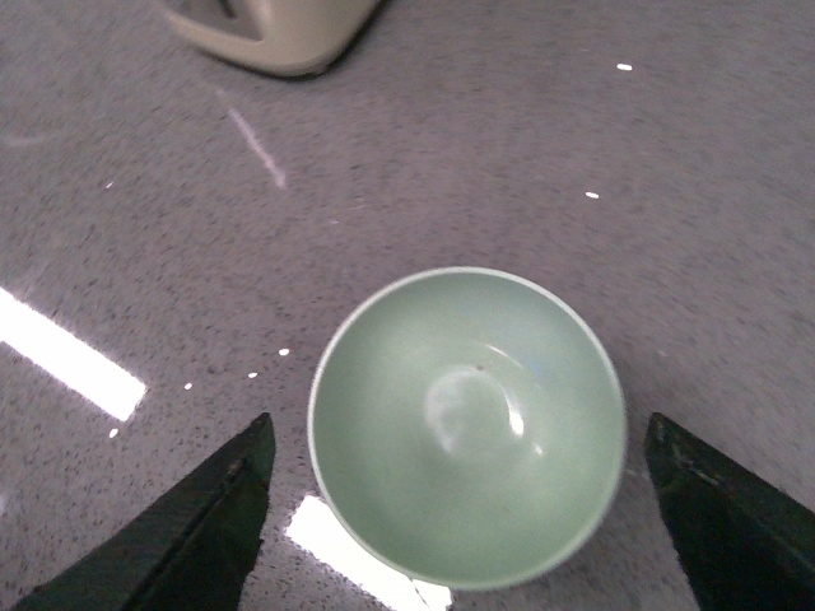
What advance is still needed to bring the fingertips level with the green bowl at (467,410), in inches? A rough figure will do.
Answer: about 5 inches
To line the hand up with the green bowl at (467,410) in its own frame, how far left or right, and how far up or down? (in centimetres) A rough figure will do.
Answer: right: 2 centimetres, then down: 10 centimetres
